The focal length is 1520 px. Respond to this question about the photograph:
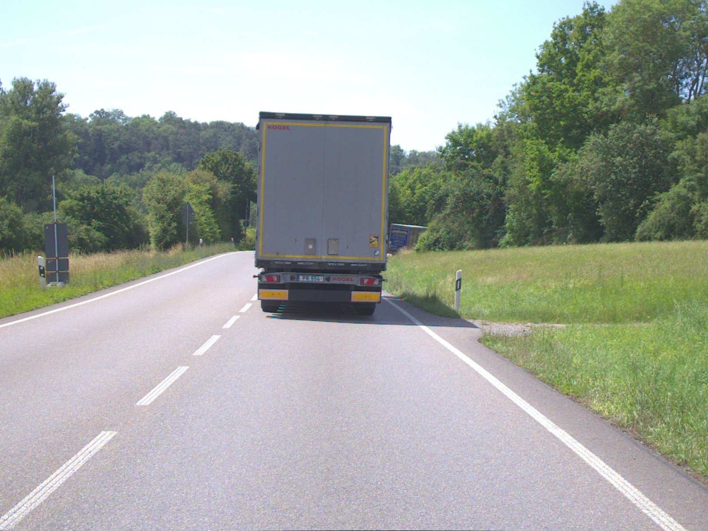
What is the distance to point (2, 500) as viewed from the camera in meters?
8.91

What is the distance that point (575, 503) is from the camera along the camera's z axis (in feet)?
29.8

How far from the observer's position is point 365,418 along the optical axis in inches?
521

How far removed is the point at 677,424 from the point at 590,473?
267 centimetres

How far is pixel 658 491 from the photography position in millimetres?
9594

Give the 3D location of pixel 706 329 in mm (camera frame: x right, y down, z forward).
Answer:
(5330, 965, 22912)

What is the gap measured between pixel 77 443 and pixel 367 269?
17.5m

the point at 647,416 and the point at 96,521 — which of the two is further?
the point at 647,416

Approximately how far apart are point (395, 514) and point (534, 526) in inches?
31.5

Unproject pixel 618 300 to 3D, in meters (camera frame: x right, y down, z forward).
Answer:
(5.76, 0.76, 33.01)

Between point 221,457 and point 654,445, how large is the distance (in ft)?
11.7

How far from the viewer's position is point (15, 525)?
8.14m

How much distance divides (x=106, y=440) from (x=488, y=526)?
4.13 m

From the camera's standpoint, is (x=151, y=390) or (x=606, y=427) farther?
(x=151, y=390)

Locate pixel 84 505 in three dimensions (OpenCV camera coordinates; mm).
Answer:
(-1542, 1366, 8691)

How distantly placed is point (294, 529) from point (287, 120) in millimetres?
20765

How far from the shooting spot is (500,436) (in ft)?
40.7

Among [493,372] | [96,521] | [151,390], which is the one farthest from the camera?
[493,372]

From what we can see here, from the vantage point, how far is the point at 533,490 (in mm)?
9530

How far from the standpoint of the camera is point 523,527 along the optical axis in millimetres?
8110

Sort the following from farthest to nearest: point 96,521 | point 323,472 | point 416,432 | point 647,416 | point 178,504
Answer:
point 647,416, point 416,432, point 323,472, point 178,504, point 96,521

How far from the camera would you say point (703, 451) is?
11.1 metres

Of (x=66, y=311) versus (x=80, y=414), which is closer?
(x=80, y=414)
